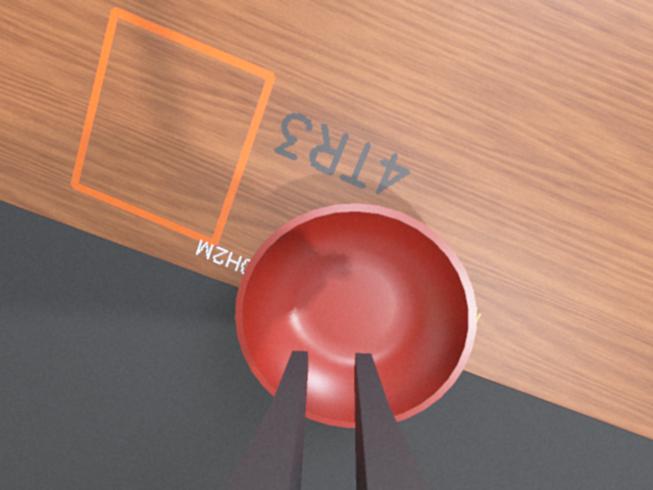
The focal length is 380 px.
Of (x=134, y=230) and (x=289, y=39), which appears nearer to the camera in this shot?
(x=289, y=39)

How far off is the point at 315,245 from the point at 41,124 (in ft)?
0.47

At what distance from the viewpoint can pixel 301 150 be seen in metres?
0.17

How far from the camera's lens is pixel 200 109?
0.17 m

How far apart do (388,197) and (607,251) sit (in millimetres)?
101

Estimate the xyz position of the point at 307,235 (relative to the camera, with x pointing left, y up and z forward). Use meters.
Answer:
(0.008, 0.004, 0.165)

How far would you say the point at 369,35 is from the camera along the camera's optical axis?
15.9cm

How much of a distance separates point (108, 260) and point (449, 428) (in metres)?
0.19

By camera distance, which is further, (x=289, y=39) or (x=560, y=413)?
(x=560, y=413)

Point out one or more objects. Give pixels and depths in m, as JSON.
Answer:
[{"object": "bowl", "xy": [357, 305], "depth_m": 0.180}]

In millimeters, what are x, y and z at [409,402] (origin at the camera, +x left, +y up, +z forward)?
(-37, -70, 170)

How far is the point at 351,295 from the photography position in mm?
179

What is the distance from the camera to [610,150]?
16.3 centimetres

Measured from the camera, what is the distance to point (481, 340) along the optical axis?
0.609ft

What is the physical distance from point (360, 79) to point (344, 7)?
29 mm

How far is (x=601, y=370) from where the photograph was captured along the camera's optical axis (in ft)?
0.61

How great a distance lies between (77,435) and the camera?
8.37 inches
